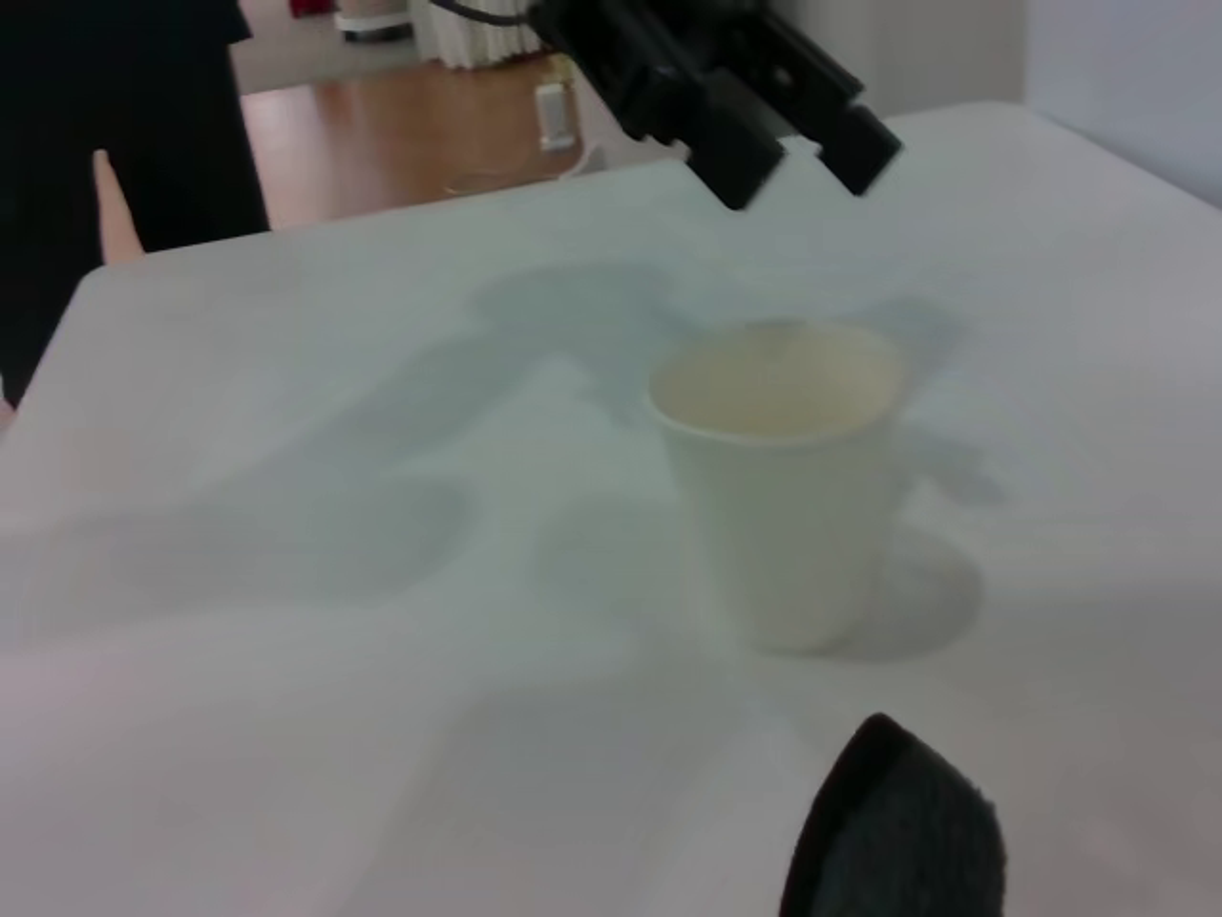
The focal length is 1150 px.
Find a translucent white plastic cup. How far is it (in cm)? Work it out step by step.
Location: (778, 411)
Opposite edges: (777, 321), (777, 650)
Span in pixels = 650 - 321 = 329 px
True span ~ 10.0 cm
Depth = focal length * true span / span in pixels = 1150 * 10.0 / 329 = 35.0 cm
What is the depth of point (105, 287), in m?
0.659
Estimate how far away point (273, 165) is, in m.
2.308
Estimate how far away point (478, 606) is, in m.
0.385
